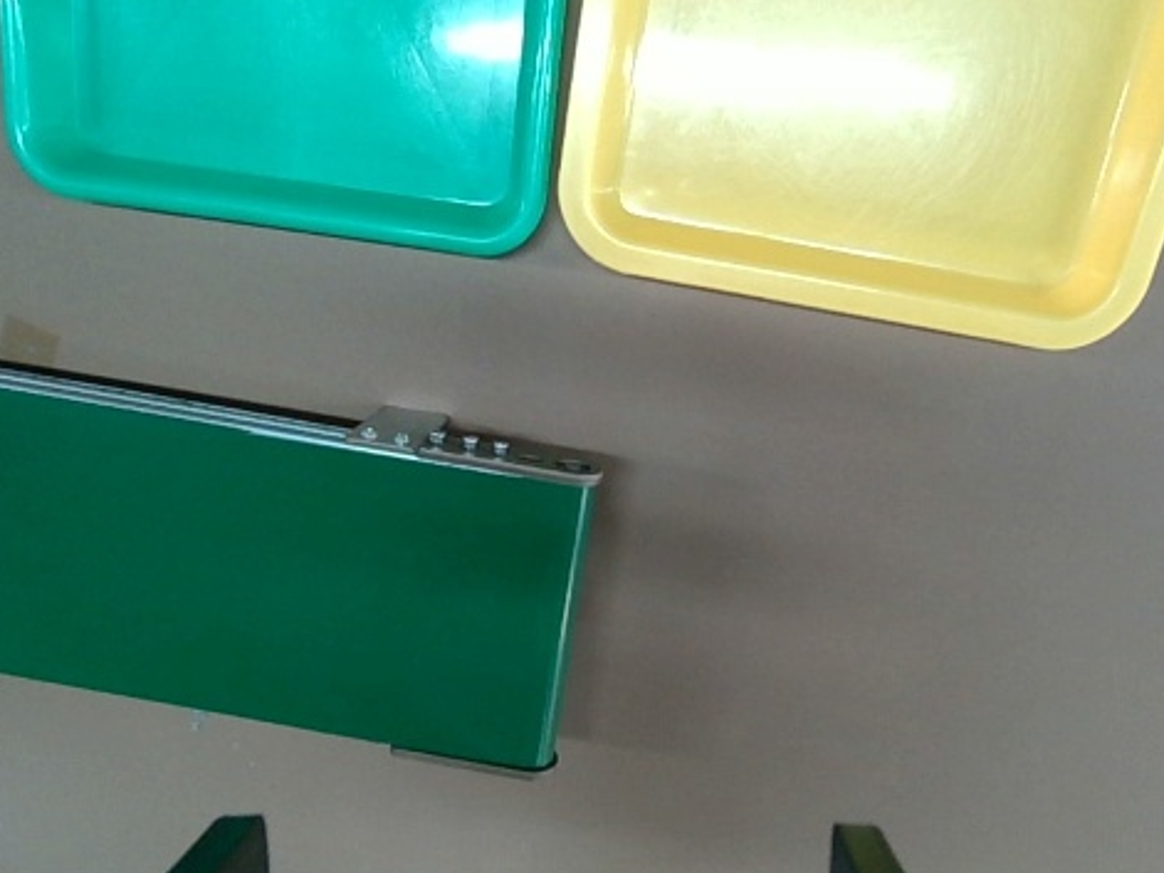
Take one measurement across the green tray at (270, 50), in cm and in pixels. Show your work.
True span ≈ 25.4 cm
Opposite edges: (3, 79), (559, 79)
Span in the image = 559 − 3 = 556 px
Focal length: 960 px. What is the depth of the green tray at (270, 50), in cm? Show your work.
Distance from the camera = focal length × true span / span in the image = 960 × 25.4 / 556 = 43.9 cm
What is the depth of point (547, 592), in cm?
44.4
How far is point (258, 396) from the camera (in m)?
0.49
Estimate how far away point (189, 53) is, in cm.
44.3
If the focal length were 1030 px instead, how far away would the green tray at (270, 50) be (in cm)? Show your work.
Distance from the camera = focal length × true span / span in the image = 1030 × 25.4 / 556 = 47.1 cm
